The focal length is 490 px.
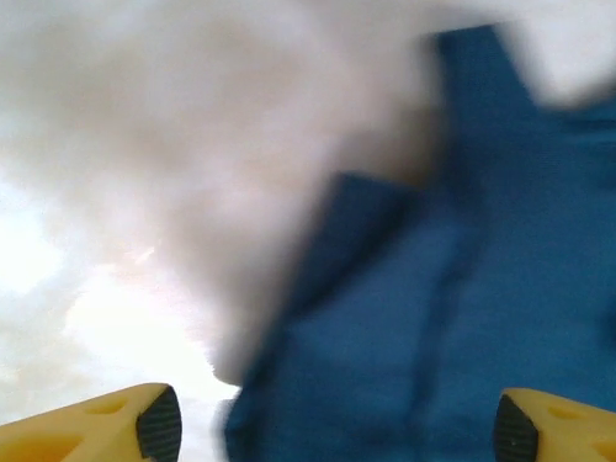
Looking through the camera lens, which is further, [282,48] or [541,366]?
[541,366]

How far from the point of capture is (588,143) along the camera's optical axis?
166 millimetres

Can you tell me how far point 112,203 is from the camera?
14.3 cm

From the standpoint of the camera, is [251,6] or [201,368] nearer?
[251,6]

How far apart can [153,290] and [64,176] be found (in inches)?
1.65

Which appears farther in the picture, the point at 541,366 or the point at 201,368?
the point at 541,366

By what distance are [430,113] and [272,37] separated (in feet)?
0.187

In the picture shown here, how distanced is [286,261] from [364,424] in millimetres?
61

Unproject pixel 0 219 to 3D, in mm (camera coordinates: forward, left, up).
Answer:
(137, 84, 3)

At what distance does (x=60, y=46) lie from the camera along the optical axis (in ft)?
0.418

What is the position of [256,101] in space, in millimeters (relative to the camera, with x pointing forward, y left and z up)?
(144, 15, 38)

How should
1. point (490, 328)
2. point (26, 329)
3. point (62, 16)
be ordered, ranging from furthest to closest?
point (490, 328)
point (26, 329)
point (62, 16)

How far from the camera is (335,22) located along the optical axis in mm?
143

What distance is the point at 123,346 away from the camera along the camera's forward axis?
157 mm

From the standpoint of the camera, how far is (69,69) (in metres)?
0.130

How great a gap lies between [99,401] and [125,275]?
0.230 ft

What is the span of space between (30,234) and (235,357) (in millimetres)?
74

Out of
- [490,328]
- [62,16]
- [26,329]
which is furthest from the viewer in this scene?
[490,328]

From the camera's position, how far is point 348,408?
0.525 feet

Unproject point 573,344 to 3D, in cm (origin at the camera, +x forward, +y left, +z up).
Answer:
(19.1, -10.8, -4.6)

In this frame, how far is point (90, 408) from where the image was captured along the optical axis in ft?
0.268

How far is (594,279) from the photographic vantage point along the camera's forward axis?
0.599 feet

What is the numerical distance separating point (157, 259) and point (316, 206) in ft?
0.171
